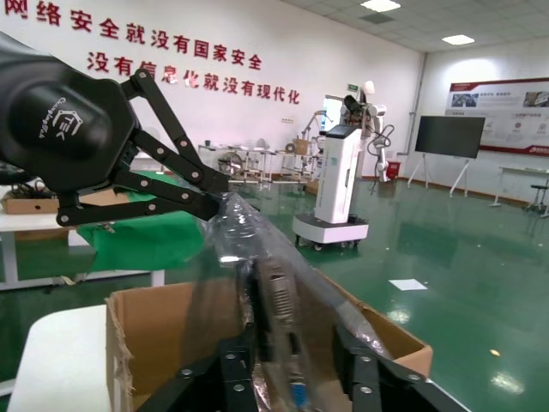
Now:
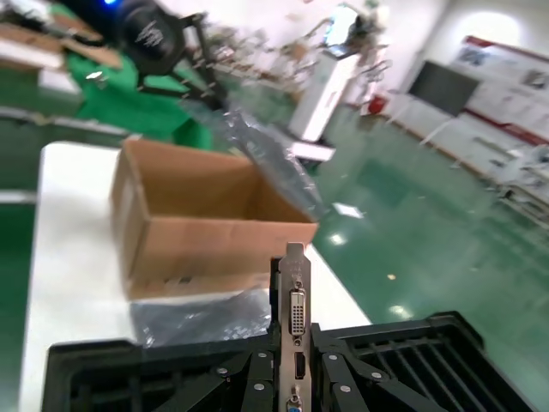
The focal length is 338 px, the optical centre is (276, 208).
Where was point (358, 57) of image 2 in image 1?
[361, 130]
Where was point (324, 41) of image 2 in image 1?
[322, 130]
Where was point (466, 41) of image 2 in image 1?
[452, 90]
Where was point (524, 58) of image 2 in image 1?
[515, 86]
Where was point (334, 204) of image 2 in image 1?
[391, 282]
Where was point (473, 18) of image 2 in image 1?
[450, 69]
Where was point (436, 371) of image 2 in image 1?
out of view
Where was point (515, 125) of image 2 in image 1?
[538, 146]
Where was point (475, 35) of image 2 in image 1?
[458, 82]
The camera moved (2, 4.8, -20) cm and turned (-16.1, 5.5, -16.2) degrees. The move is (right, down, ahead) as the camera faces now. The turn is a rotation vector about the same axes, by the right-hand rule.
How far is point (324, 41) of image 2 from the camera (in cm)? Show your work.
Match in image 1: (322, 130)
Lens distortion: small
Without the rotation = (322, 130) rotated by (16.1, -5.5, 16.2) degrees = (329, 37)
Shift in x = 329 − 324 = 5 px, too small to triangulate
Depth by eye ≈ 588.0 cm
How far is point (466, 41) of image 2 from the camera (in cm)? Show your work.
Match in image 1: (452, 90)
Lens distortion: small
Without the rotation = (452, 90) rotated by (16.1, -5.5, 16.2) degrees = (473, 37)
Shift in x = 473 − 466 = 7 px, too small to triangulate
Depth by eye ≈ 626.9 cm
